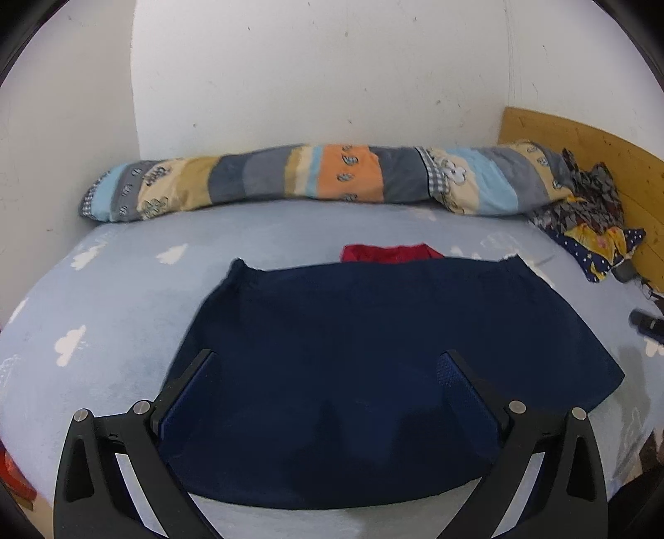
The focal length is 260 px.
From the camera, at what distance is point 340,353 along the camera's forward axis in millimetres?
250

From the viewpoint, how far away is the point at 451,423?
16.8 cm

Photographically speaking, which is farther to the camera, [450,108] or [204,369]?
[450,108]

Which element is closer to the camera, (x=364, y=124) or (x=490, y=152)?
(x=490, y=152)

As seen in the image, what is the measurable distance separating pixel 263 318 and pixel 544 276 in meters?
0.516

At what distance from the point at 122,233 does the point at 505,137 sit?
1.670 m

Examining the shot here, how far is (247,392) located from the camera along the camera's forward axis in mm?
219

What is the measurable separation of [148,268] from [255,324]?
0.313 m

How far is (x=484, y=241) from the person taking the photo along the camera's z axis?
486 mm

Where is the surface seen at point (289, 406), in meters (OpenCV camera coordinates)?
(-0.035, 0.114, 0.206)

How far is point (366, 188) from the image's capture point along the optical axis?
617 millimetres

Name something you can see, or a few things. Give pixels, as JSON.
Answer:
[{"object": "pale blue cloud-printed bedsheet", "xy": [104, 299]}]

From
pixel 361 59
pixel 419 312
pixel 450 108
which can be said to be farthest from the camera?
pixel 450 108

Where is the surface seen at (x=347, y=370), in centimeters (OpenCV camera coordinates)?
(1.8, 8.8, 23.2)

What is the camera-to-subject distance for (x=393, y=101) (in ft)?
3.007

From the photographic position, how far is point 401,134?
101.2 cm

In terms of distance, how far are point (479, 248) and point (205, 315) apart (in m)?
0.504

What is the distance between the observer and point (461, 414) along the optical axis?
75mm
